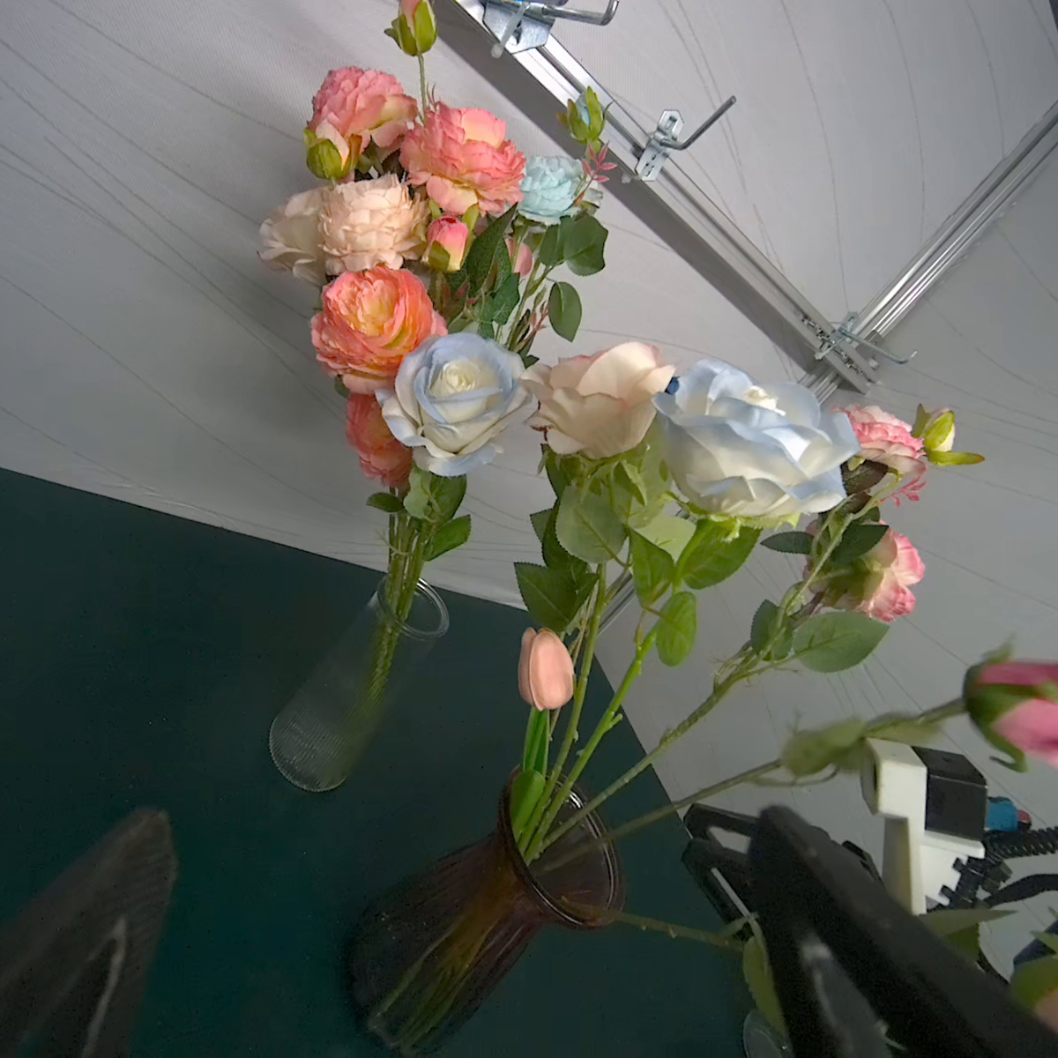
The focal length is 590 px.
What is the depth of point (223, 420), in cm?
64.9
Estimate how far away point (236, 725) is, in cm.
53.7
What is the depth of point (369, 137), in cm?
37.1
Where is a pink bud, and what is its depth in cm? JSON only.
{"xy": [547, 663], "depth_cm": 35.0}
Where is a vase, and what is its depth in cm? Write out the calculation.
Pixel: (452, 923)
Opposite edges: (353, 1002), (601, 822)
Span in the image = sqrt((601 - 353)^2 + (1002 - 822)^2) = 306 px
True span ≈ 21.7 cm
Depth = focal length * true span / span in the image = 590 * 21.7 / 306 = 41.8 cm
